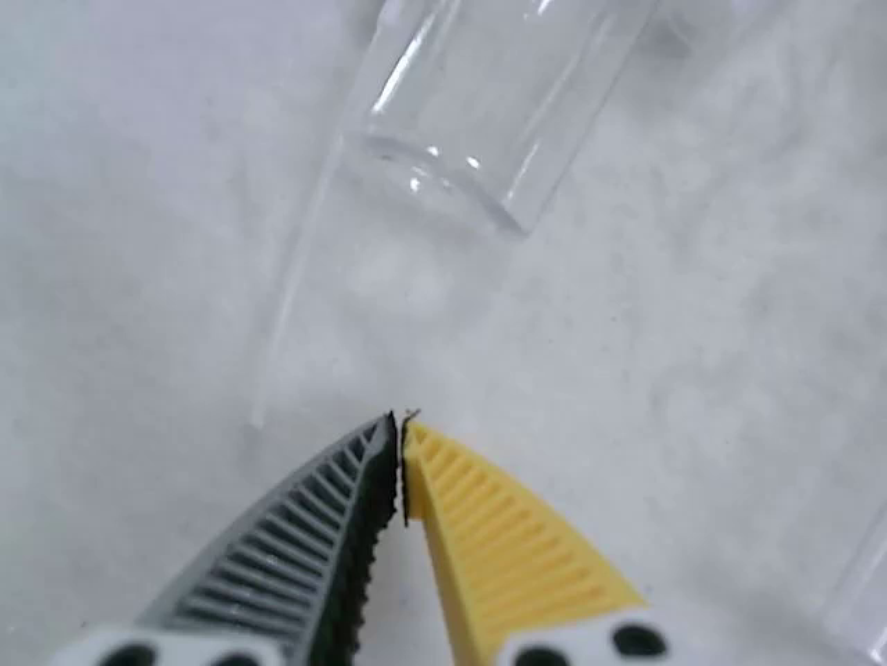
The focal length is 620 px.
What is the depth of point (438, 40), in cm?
15.5
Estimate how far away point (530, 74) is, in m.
0.147
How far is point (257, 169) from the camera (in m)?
0.159
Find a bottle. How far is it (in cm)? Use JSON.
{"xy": [471, 113], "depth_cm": 15.1}
